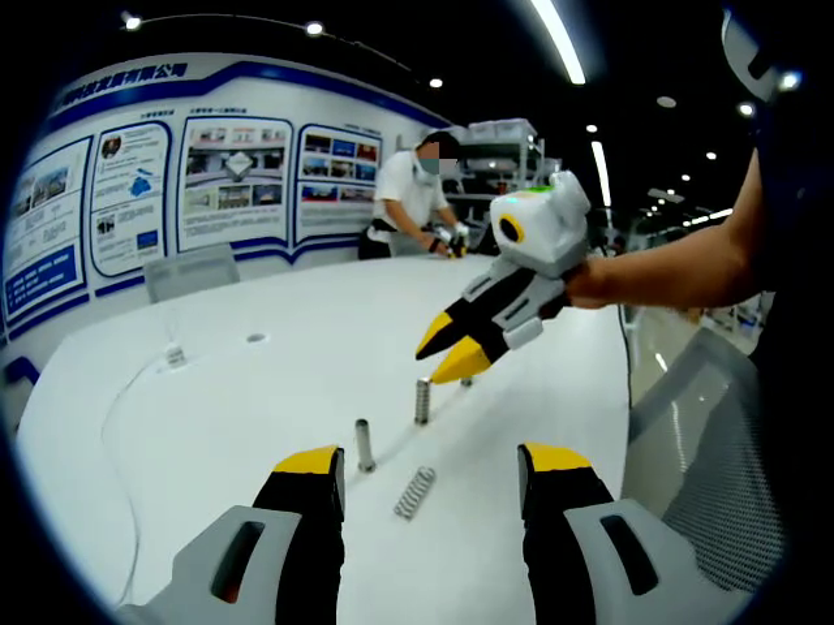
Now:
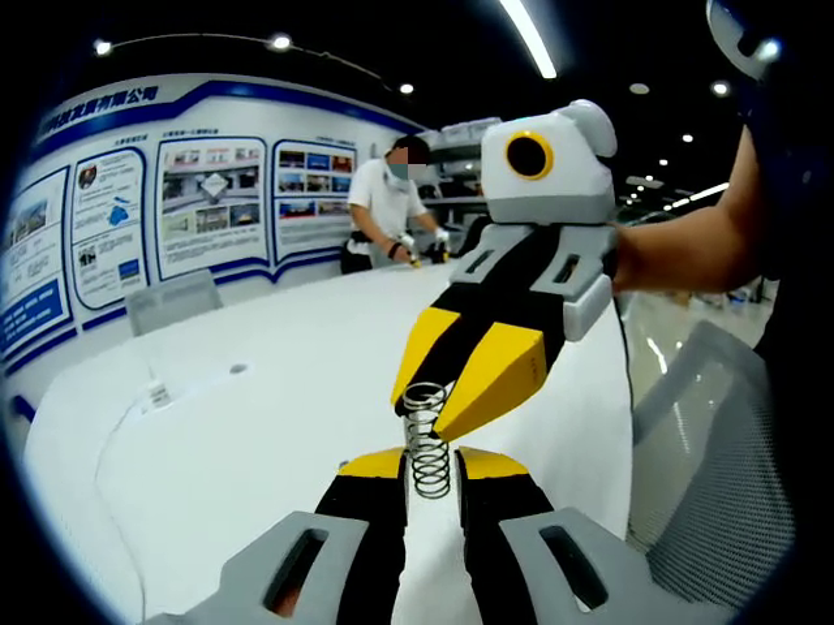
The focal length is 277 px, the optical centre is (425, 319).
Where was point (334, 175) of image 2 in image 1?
[358, 162]
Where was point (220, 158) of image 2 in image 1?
[246, 137]
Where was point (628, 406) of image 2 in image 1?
[627, 403]
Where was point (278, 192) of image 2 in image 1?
[301, 175]
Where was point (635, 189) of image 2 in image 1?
[656, 202]
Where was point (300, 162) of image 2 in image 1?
[325, 147]
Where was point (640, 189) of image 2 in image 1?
[661, 202]
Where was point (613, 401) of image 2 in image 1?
[615, 399]
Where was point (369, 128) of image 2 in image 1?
[396, 119]
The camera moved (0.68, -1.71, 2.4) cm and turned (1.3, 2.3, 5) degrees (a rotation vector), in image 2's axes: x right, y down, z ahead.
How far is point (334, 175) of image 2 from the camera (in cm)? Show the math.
In image 1: (358, 162)
Lens distortion: too large to triangulate
Estimated depth ~ 235.6 cm
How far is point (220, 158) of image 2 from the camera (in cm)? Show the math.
In image 1: (246, 137)
Lens distortion: too large to triangulate
Estimated depth ~ 139.8 cm
